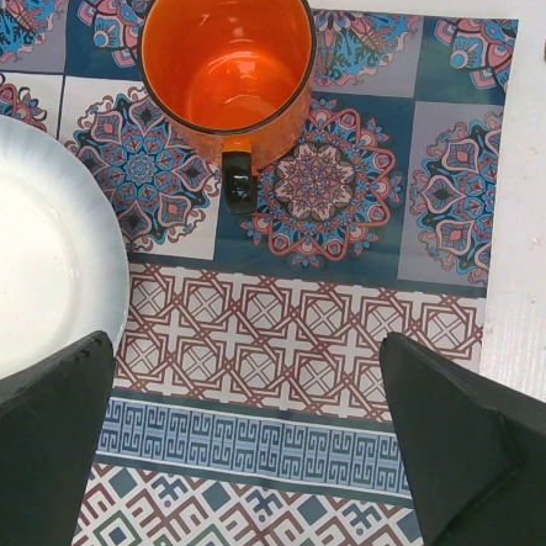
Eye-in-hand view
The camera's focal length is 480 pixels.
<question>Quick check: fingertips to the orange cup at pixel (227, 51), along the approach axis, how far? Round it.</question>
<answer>Around 9 in to go.</answer>
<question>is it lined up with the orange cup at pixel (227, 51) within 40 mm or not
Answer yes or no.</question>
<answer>Yes</answer>
